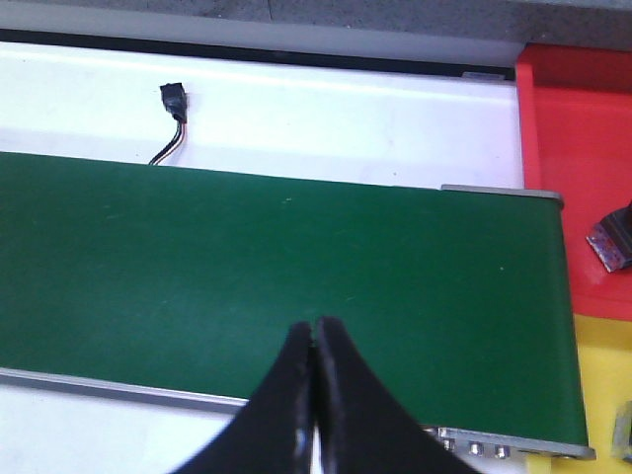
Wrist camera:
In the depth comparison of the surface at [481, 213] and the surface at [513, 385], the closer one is the surface at [513, 385].
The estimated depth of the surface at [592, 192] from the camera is 396 millimeters.
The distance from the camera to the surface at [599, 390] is 325 millimeters.
